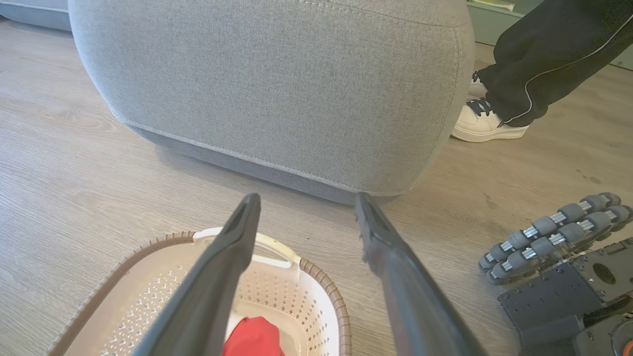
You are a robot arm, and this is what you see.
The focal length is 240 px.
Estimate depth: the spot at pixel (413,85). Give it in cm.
Around 24.5 centimeters

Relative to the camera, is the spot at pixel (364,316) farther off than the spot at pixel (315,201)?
No

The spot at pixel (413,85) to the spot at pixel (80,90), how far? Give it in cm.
Around 89.4 centimeters

